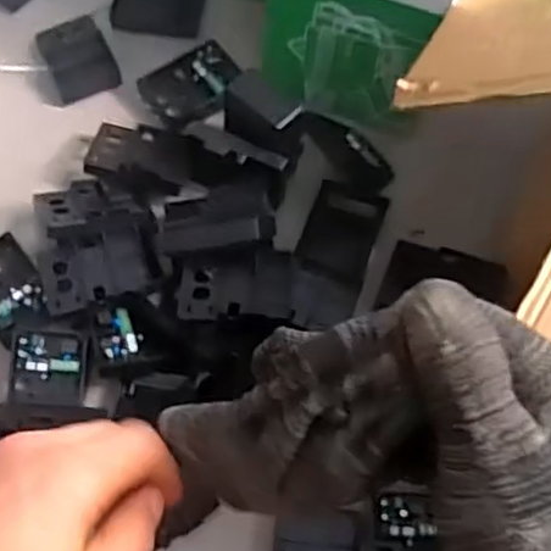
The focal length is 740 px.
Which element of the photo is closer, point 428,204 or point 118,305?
point 118,305

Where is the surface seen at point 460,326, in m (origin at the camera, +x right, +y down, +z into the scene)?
(0.060, 0.018, 0.254)

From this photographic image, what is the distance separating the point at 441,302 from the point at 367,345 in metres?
0.030

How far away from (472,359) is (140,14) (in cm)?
92.7

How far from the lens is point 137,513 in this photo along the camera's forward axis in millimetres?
302

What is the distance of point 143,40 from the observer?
1035 mm

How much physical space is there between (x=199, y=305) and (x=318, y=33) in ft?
1.142

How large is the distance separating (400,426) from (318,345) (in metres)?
0.041

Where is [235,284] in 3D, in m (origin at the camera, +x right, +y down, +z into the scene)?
(-0.044, 0.011, 0.817)

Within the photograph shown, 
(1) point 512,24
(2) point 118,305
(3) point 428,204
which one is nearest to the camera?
(1) point 512,24

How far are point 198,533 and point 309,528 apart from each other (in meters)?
0.115

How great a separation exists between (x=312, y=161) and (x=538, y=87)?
1.061ft

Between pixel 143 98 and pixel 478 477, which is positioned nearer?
pixel 478 477

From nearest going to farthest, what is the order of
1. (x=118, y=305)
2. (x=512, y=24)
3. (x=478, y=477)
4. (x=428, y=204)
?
(x=478, y=477) → (x=512, y=24) → (x=118, y=305) → (x=428, y=204)

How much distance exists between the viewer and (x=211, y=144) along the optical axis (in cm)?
89.3

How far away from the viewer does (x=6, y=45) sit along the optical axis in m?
1.027

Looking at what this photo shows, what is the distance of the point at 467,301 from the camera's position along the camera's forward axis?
264mm

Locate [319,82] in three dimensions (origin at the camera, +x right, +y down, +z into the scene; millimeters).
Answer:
(51, -233, 971)

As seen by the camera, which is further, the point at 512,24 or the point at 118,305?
the point at 118,305

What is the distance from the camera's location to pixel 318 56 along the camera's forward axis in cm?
94.1

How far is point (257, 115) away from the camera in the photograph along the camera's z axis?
2.841ft

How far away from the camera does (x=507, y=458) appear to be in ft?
0.793

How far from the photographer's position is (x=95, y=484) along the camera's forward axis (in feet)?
0.896
